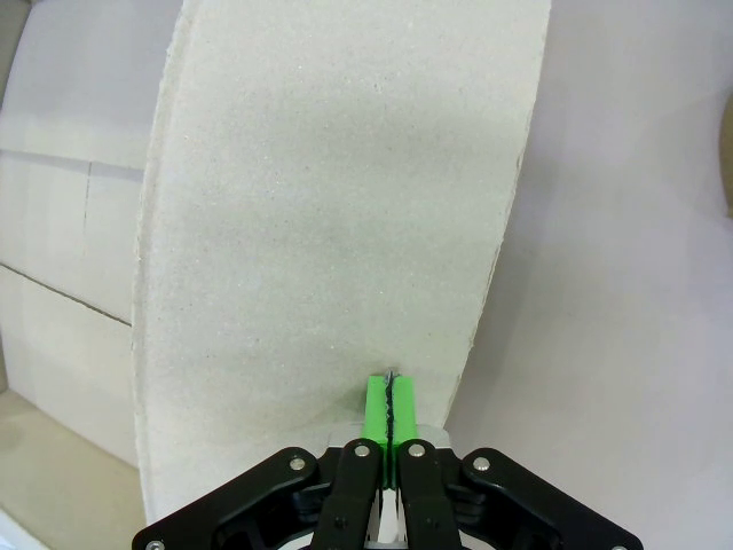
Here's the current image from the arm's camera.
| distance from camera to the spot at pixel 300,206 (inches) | 4.5 |
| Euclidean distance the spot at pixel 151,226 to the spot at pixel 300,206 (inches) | 1.7 |
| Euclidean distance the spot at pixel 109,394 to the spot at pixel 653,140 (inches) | 14.6 |
